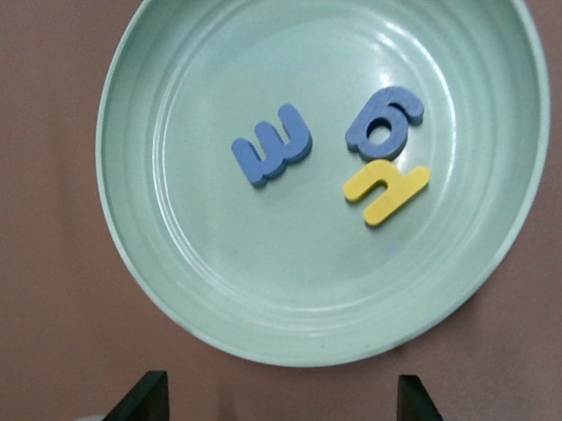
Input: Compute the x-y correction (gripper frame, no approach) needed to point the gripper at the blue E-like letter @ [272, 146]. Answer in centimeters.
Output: left 0.7 centimeters and up 10.7 centimeters
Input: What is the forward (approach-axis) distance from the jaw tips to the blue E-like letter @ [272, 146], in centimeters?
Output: 2.9 centimeters
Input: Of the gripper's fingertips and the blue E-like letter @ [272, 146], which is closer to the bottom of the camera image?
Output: the gripper's fingertips
